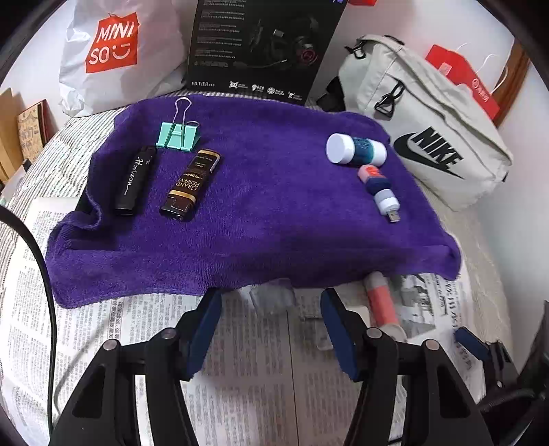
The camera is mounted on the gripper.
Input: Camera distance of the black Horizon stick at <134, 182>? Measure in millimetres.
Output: Approx. 142 mm.
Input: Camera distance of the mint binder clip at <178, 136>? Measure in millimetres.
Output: Approx. 177 mm.
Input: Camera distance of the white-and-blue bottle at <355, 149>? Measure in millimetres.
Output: Approx. 208 mm.
